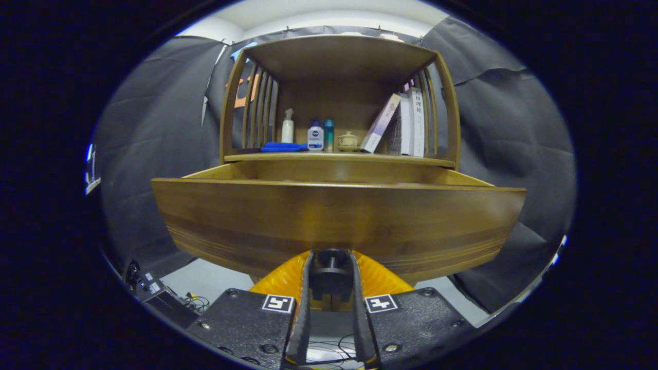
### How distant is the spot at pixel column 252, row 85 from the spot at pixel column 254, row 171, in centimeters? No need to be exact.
32 centimeters.

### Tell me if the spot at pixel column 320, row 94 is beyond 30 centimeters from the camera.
Yes.

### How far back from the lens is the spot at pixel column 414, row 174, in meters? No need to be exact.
0.36 meters.

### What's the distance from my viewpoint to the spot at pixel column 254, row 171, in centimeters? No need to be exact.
38 centimeters.

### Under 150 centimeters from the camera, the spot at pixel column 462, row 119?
Yes.

